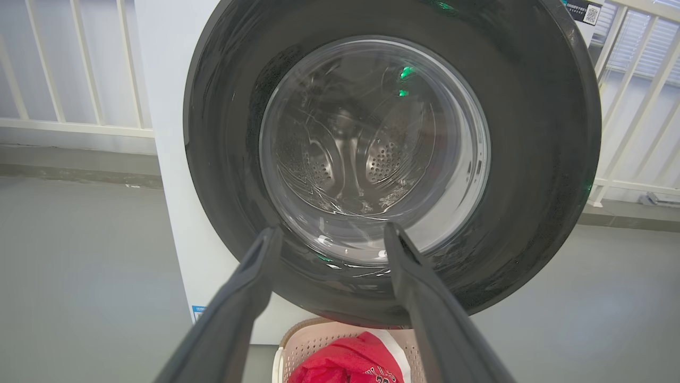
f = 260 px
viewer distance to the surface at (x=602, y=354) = 59.0 centimetres
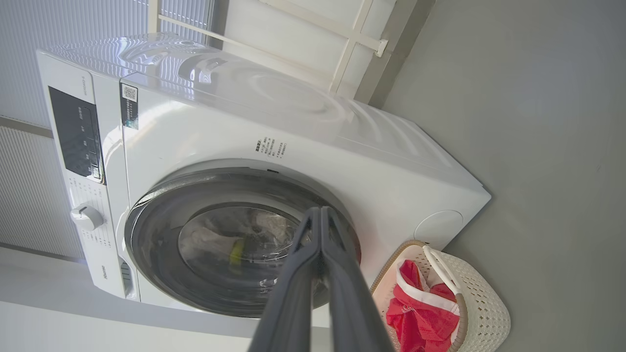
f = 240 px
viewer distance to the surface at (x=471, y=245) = 48.1 centimetres
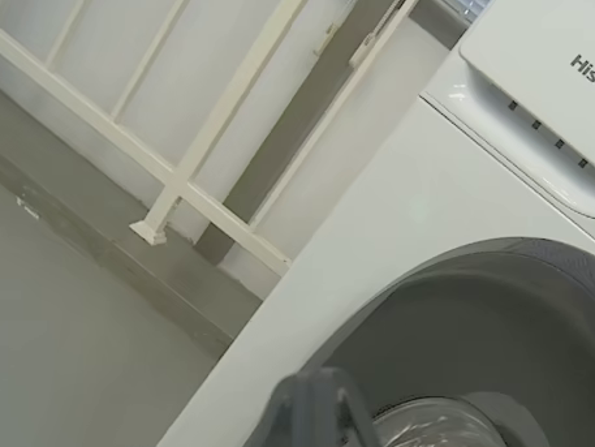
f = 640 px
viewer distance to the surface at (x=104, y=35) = 121.0 centimetres
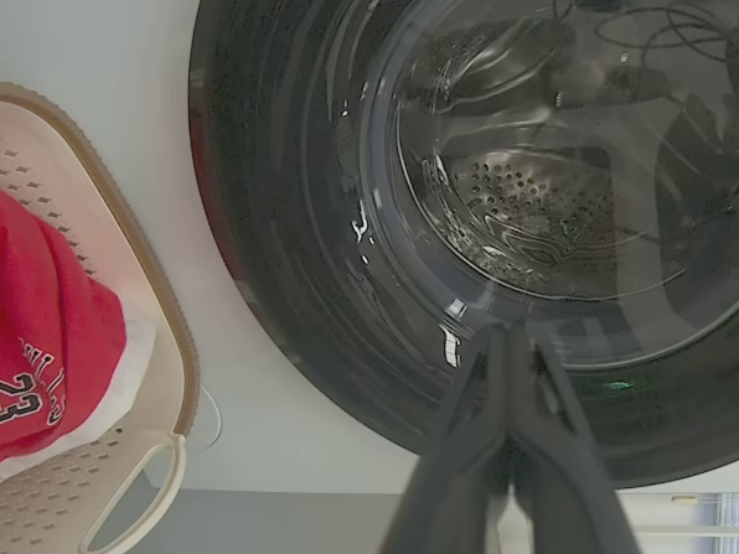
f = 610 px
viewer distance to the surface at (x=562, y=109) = 36.6 centimetres
